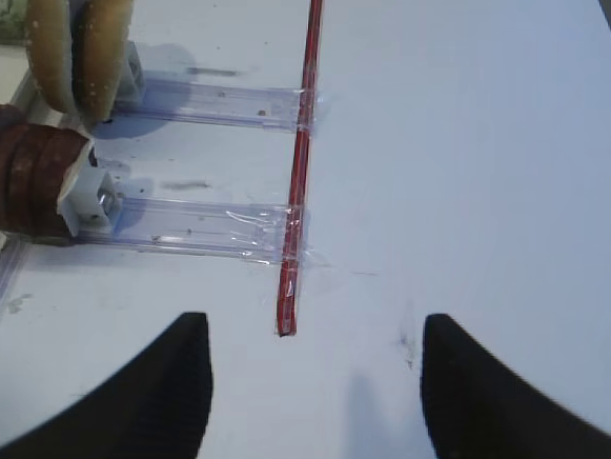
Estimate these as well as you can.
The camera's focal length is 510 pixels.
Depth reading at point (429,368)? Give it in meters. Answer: Around 0.091 meters
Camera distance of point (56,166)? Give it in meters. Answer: Around 0.285 meters
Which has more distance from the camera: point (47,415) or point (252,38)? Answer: Point (252,38)
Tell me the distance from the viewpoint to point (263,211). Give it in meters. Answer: Around 0.339 meters
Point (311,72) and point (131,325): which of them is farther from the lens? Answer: Point (311,72)
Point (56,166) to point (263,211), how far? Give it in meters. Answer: Around 0.123 meters
